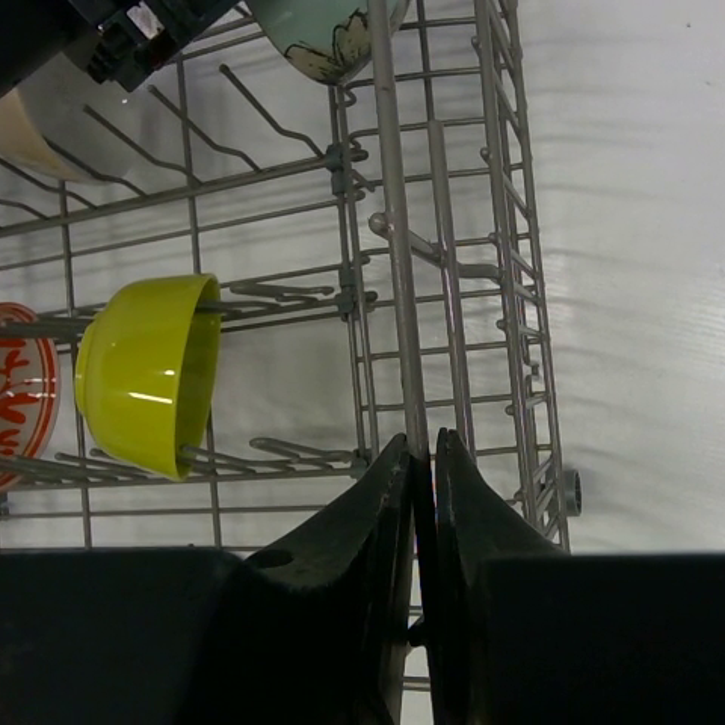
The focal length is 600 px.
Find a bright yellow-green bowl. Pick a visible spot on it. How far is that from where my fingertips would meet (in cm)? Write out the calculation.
Where the fingertips would meet: pixel (429, 444), depth ≈ 14.9 cm
Bright yellow-green bowl: pixel (150, 351), depth ≈ 26.9 cm
Ahead = object depth - fingertip depth = 26.9 - 14.9 = 12.0 cm
Right of the fingertips ≈ -13.1 cm
Down from the fingertips ≈ -2.6 cm
Straight-line distance = sqrt(ahead^2 + right^2 + down^2) = sqrt(12.0^2 + (-13.1)^2 + (-2.6)^2) = 18.0 cm
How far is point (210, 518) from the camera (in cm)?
41.4
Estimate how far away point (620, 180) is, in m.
0.340
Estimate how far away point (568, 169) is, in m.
0.347
